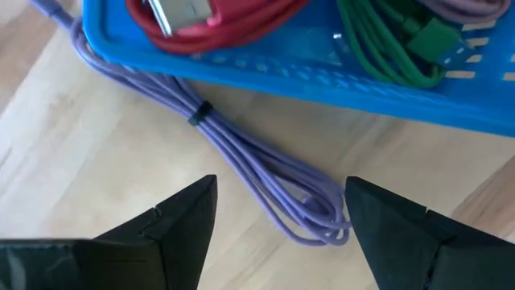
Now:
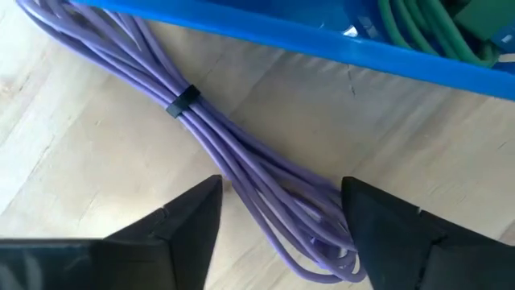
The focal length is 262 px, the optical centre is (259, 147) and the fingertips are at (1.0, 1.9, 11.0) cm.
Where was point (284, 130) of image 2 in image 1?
[278, 131]
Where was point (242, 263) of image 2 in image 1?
[249, 233]
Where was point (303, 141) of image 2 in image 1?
[293, 139]
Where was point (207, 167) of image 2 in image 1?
[216, 161]
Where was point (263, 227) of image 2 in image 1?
[265, 205]
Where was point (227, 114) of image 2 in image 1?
[234, 119]
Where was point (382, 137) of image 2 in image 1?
[353, 137]
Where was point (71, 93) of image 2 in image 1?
[110, 106]
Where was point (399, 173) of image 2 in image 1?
[368, 165]
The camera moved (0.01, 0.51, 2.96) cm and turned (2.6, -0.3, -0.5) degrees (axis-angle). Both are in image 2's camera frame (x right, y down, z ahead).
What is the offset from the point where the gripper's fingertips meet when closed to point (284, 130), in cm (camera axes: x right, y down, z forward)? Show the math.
Match in image 1: (278, 131)
Lens distortion: small
With the camera's turn undone = (278, 131) rotated by (-2.6, 0.3, 0.5) degrees = (279, 143)
Disparity in y = 143 - 130 = 13 px
Pixels from centre = 143 - 147 = -4 px
Depth = (focal length * move down - pixels from centre * move ahead) / disparity = (262 * 0.51 - (-4) * 2.96) / 13 = (133.62 - (-11.84)) / 13 = 145.46 / 13 = 11.2 cm
Right of the camera = (x - centre x) * depth / focal length = (284 - 259) * 11.2 / 262 = 1.1 cm
Down from the camera = (y - centre y) * depth / focal length = (130 - 147) * 11.2 / 262 = -0.7 cm
From the fingertips = (right, down, depth) - fingertips = (1.1, -0.7, 11.2) - (1.0, 1.9, 11.0) = (0.1, -2.6, 0.2) cm
If I closed now, would that point be between the fingertips? no
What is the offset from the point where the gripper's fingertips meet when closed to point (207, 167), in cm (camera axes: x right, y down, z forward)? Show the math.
Match in image 1: (216, 161)
Lens distortion: small, but the shift is too small to rely on once the turn is undone
Estimated depth: about 10.4 cm
Right of the camera = (x - centre x) * depth / focal length = (207 - 259) * 10.4 / 262 = -2.1 cm
Down from the camera = (y - centre y) * depth / focal length = (167 - 147) * 10.4 / 262 = 0.8 cm
From the fingertips = (right, down, depth) - fingertips = (-2.1, 0.8, 10.4) - (1.0, 1.9, 11.0) = (-3.1, -1.1, -0.6) cm
If I closed now, would that point be between the fingertips? maybe
